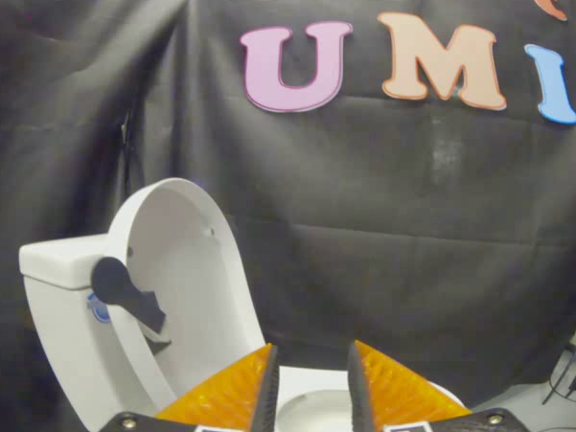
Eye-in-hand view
Tell me the distance from the camera to point column 541, row 191.
Answer:
The z-distance from the camera to point column 541, row 191 is 0.646 m.
Okay, point column 97, row 338 versus point column 370, row 170: which one's closer to the camera?
Answer:
Between point column 97, row 338 and point column 370, row 170, the one that comes first in depth is point column 97, row 338.
Say the depth of point column 460, row 244.
Answer:
Point column 460, row 244 sits 0.706 m from the camera.
Which would the camera see as farther away: point column 70, row 112 or point column 311, row 273?
Answer:
Seen from the camera, of point column 70, row 112 and point column 311, row 273 the further one is point column 311, row 273.
Let me know the depth of point column 228, row 159.
Answer:
The camera is separated from point column 228, row 159 by 0.848 m.
